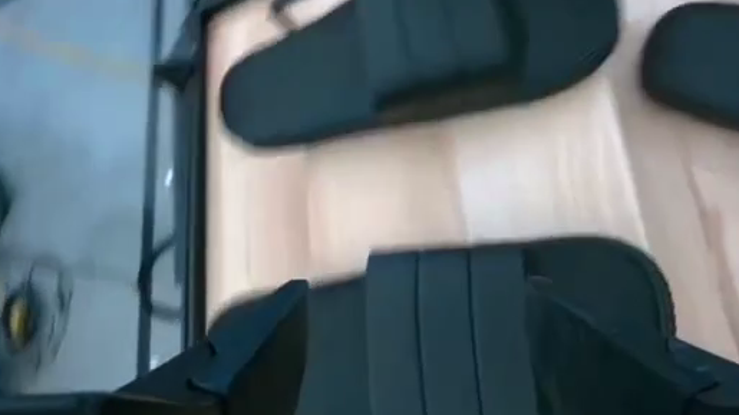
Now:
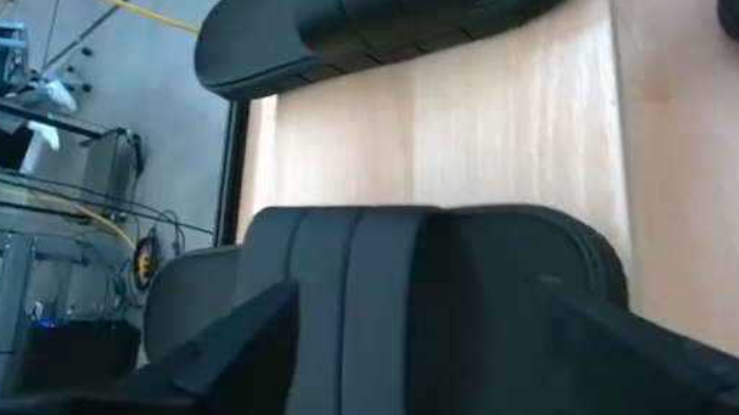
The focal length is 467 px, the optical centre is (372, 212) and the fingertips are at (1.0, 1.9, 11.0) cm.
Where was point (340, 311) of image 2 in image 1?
[469, 331]
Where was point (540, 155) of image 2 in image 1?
[574, 196]
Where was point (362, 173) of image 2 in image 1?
[412, 214]
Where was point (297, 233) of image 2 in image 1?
[419, 276]
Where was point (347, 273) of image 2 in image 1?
[472, 300]
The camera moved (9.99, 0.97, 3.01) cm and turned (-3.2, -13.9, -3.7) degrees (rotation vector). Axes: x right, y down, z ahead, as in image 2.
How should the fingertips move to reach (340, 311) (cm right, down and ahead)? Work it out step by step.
Match in image 1: (469, 331)
Lens distortion: small
Without the rotation = (469, 331) rotated by (3.2, 13.9, 3.7) degrees = (586, 322)
Disparity in x = 586 - 340 = 246 px
Pixels from centre = 586 - 372 = 214 px
Depth = (focal length * move right - pixels from centre * move ahead) / disparity = (467 * 9.99 - 214 * 3.01) / 246 = (4665.33 - 644.14) / 246 = 4021.19 / 246 = 16.3 cm
Right of the camera = (x - centre x) * depth / focal length = (340 - 372) * 16.3 / 467 = -1.1 cm
Down from the camera = (y - centre y) * depth / focal length = (311 - 212) * 16.3 / 467 = 3.5 cm
Offset = (right, down, depth) - fingertips = (-1.1, 3.5, 16.3) - (1.0, 1.9, 11.0) = (-2.1, 1.6, 5.3) cm
Would the fingertips close on that exact spot? no
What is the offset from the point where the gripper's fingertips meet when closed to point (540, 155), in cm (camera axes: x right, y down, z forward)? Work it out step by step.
Match in image 1: (574, 196)
Lens distortion: small
Without the rotation = (574, 196) rotated by (3.2, 13.9, 3.7) degrees = (730, 184)
Disparity in x = 730 - 540 = 190 px
Pixels from centre = 730 - 372 = 358 px
Depth = (focal length * move right - pixels from centre * move ahead) / disparity = (467 * 9.99 - 358 * 3.01) / 190 = (4665.33 - 1077.58) / 190 = 3587.75 / 190 = 18.9 cm
Right of the camera = (x - centre x) * depth / focal length = (540 - 372) * 18.9 / 467 = 6.8 cm
Down from the camera = (y - centre y) * depth / focal length = (155 - 212) * 18.9 / 467 = -2.3 cm
Offset = (right, down, depth) - fingertips = (6.8, -2.3, 18.9) - (1.0, 1.9, 11.0) = (5.8, -4.2, 7.9) cm
Would the fingertips close on that exact spot? no
